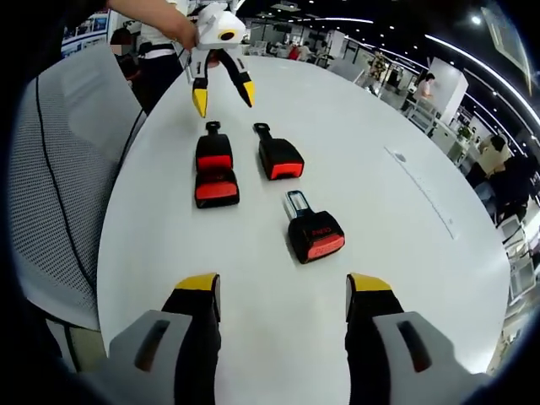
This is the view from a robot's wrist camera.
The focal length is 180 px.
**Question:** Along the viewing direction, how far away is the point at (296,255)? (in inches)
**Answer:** 7.4 in.

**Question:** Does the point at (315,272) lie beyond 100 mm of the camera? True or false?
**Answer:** True.

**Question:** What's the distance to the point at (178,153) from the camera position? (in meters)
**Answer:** 0.262 m.

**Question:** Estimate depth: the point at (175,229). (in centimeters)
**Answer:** 17.9 cm.

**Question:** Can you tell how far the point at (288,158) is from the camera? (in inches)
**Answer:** 9.6 in.

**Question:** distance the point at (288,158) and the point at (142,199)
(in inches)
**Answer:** 8.4 in.

